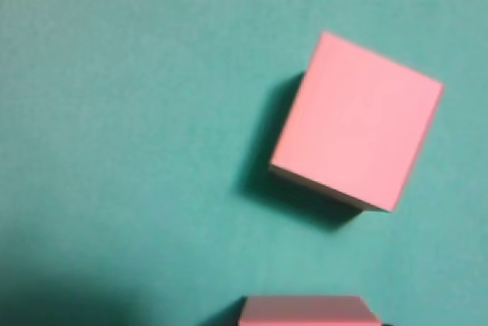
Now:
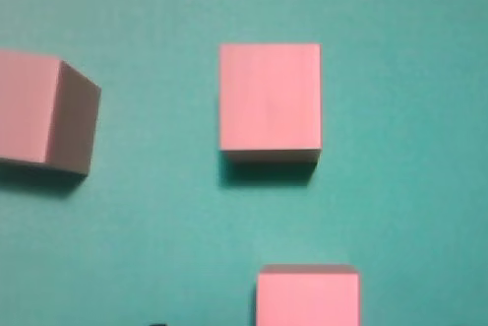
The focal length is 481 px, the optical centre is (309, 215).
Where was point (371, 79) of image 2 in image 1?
out of view
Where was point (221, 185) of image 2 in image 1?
out of view
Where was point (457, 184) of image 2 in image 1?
out of view
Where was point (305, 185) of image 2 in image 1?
out of view
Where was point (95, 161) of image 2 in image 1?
hidden
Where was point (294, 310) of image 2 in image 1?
out of view
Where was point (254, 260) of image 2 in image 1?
out of view
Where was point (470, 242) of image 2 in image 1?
out of view
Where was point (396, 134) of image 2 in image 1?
out of view
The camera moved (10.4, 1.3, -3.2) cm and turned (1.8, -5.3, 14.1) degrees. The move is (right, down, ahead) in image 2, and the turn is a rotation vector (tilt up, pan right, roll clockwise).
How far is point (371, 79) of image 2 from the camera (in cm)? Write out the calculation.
In image 1: out of view, so can't triangulate
Depth ≈ 17.6 cm
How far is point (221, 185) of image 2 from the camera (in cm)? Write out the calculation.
In image 1: out of view, so can't triangulate
Depth ≈ 17.0 cm
